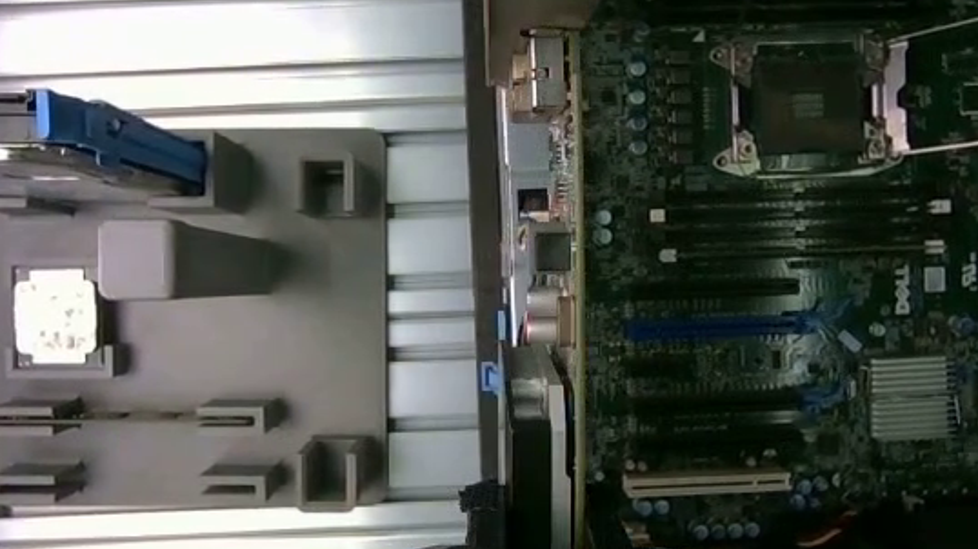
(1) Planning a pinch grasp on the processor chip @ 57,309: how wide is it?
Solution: 1.8in.
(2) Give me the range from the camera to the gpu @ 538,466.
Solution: 5.5in.
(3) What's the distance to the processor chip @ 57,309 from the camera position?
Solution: 14.8in.
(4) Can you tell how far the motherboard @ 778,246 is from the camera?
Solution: 14.9in.
